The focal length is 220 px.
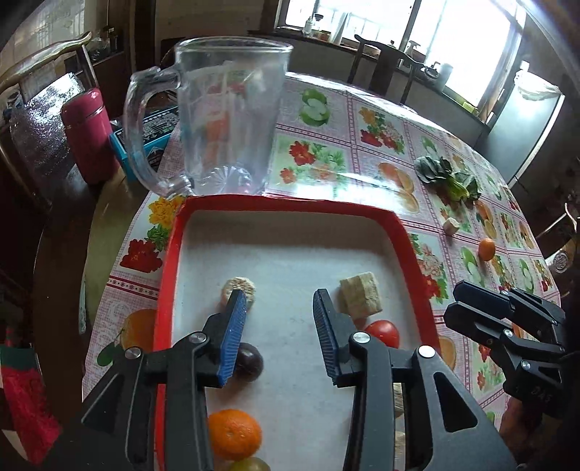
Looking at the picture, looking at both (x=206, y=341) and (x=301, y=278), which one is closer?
(x=206, y=341)

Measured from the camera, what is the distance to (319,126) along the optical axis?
294 millimetres

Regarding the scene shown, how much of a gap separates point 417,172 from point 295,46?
4.309 ft

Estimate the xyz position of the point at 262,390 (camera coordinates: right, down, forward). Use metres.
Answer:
(-0.011, 0.105, 0.127)

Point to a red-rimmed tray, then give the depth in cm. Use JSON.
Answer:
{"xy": [290, 205], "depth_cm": 19.2}

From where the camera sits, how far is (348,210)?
203 mm

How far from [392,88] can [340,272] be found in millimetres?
1451

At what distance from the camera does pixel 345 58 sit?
99.9 centimetres

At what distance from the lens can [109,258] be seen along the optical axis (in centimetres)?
16.3

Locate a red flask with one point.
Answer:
(91, 136)

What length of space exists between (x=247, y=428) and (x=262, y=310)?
88mm

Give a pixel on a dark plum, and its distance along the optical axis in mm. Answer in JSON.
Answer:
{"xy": [249, 361], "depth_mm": 120}

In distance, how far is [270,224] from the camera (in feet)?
0.64

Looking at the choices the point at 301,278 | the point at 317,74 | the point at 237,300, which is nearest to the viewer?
the point at 237,300

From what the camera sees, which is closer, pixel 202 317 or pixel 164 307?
pixel 164 307

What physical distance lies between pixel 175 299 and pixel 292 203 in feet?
0.40

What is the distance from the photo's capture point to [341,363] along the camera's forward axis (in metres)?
0.07

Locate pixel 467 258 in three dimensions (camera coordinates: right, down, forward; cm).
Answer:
(27.2, 2.9, 23.6)

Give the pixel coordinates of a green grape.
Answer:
(250, 464)

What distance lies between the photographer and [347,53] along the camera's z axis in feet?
3.19

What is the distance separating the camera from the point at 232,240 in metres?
0.19

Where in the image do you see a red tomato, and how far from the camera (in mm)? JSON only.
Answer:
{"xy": [383, 332], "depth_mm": 136}

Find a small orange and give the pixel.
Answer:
(487, 249)
